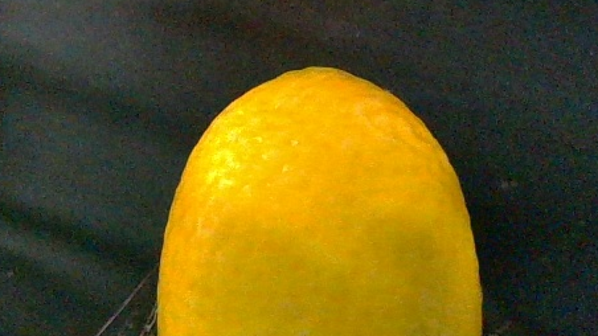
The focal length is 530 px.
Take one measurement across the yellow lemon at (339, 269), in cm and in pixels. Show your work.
Physical size ≈ 4.5 cm
Edge pixels: (159, 269), (478, 269)
Size in the image = 478 - 159 = 319 px
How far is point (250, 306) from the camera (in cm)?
6.6
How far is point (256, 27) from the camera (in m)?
0.155
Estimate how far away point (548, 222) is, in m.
0.132
